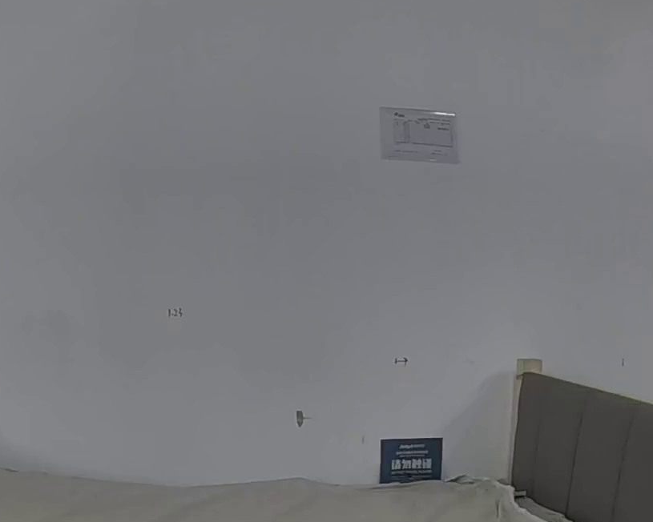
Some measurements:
Q: How far off is pixel column 360, row 118 from pixel column 139, row 265?
(1) 0.74 m
(2) 0.40 m
(3) 0.12 m
(4) 0.22 m
A: 1
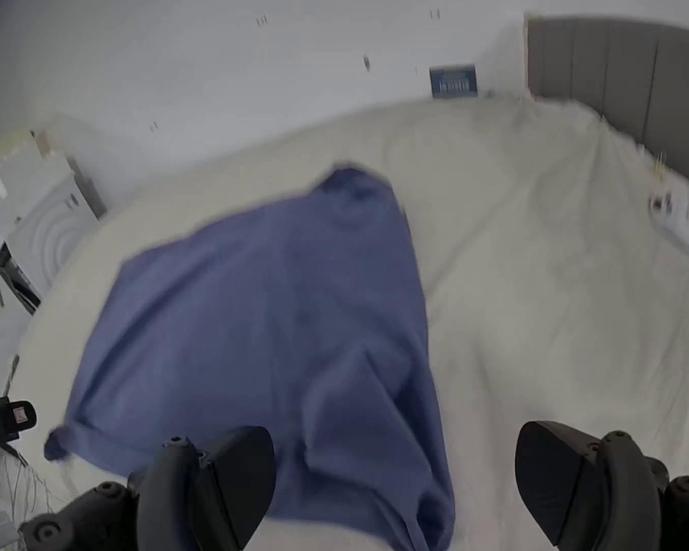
Q: How far off is pixel column 626, row 428 from pixel column 334, row 408?
(1) 0.24 m
(2) 0.07 m
(3) 0.13 m
A: 1
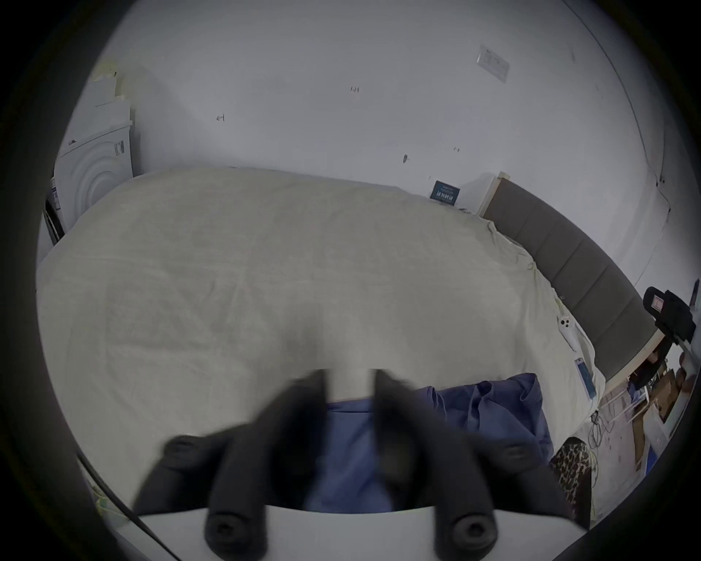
Q: How far off is pixel column 272, row 291 from pixel column 408, row 281?
(1) 0.27 m
(2) 0.13 m
(3) 0.59 m
(4) 1.27 m
A: 1
